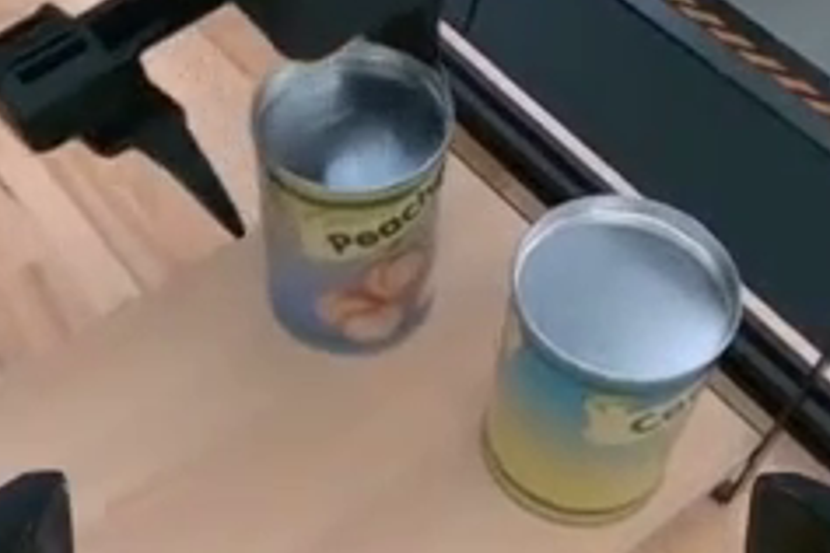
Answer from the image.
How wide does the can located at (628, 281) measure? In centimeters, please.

~6 centimetres

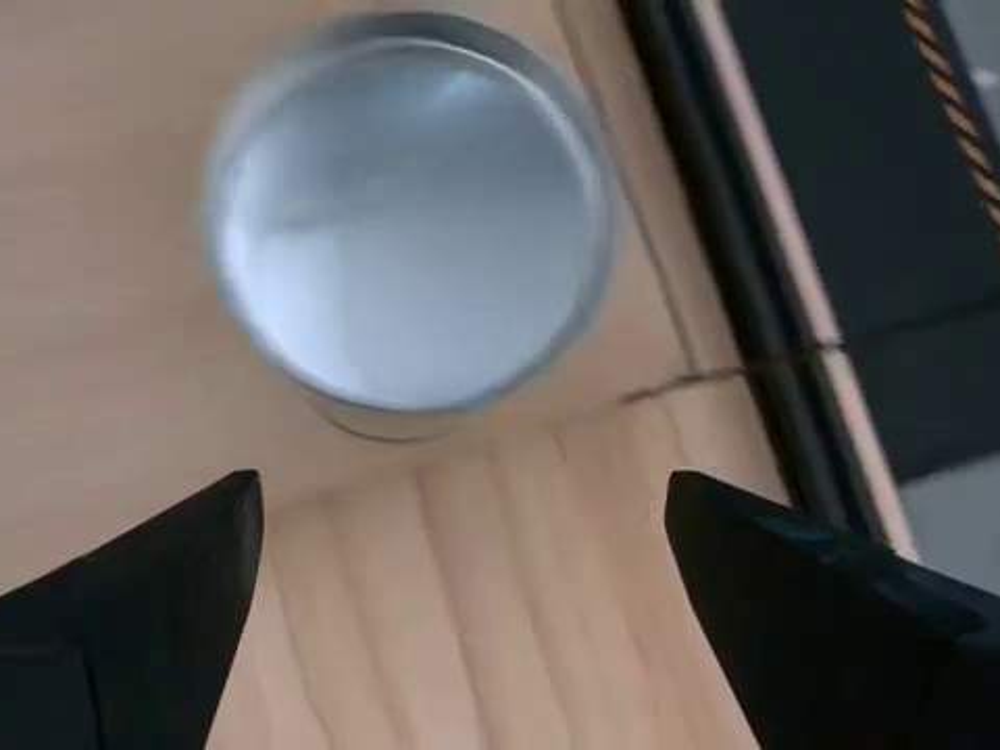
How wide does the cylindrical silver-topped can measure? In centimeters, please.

~7 centimetres

